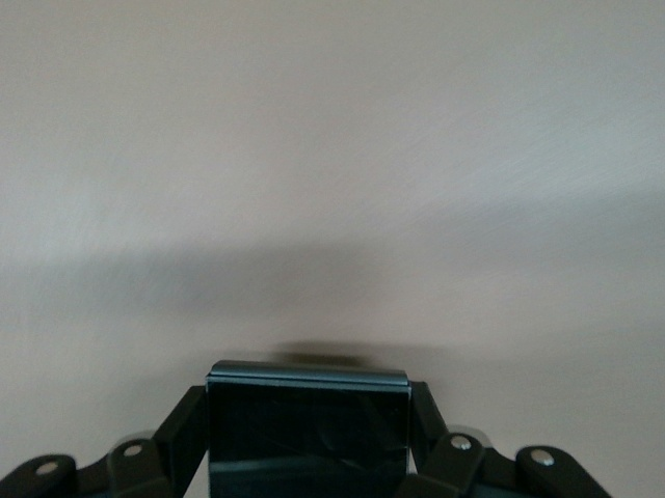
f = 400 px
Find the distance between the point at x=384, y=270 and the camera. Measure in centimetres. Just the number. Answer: 17.4
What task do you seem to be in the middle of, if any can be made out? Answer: No clear task can be made out
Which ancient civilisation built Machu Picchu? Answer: Machu Picchu was built by the Inca.
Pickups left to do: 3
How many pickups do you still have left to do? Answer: 3 pickups
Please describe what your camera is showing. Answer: A plain, pale grey surface with soft shadows and reflections fills most of the view, with dark gripper hardware along the bottom edge.
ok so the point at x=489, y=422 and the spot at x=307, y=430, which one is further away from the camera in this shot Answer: point at x=489, y=422
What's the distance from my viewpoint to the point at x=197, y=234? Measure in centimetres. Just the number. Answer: 17.8
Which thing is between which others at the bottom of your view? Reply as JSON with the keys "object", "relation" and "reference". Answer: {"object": "glossy dark rectangular block", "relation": "between", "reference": "two black gripper arms"}
